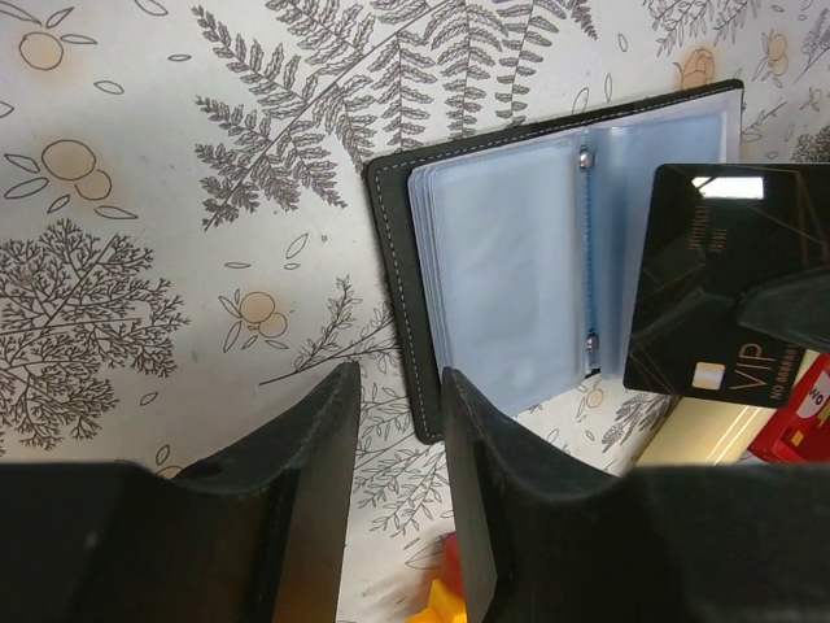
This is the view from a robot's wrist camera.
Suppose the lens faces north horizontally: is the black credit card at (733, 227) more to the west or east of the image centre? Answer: East.
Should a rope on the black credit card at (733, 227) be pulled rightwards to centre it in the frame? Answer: No.
